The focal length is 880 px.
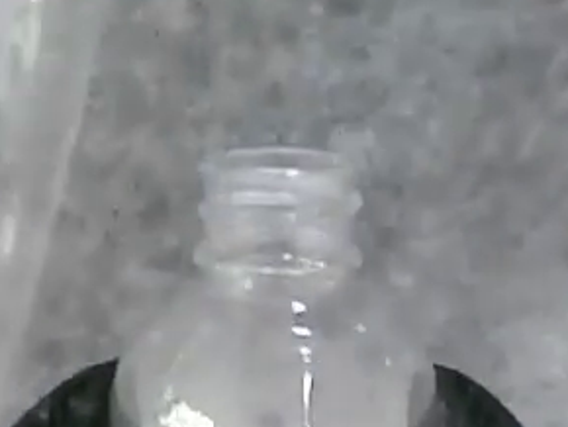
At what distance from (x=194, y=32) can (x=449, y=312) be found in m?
0.06

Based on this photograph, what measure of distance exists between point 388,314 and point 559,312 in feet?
0.09

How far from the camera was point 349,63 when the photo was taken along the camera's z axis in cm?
12.8

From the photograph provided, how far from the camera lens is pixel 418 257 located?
13.7 cm

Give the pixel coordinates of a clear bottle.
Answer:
[277,234]

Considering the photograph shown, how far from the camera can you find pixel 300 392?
0.12 metres

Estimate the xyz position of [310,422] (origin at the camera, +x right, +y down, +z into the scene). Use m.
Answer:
(0.004, 0.029, 0.123)

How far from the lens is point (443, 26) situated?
12.6cm

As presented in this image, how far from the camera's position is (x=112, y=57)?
0.419ft

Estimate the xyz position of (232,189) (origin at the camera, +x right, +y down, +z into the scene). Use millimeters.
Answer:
(-8, -4, 130)

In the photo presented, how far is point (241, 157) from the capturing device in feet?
0.43

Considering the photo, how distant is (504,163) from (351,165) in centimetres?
2.3

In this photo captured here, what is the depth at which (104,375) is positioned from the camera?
5.02 inches

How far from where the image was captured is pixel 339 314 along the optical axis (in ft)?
0.42

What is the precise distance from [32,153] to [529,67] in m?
0.07
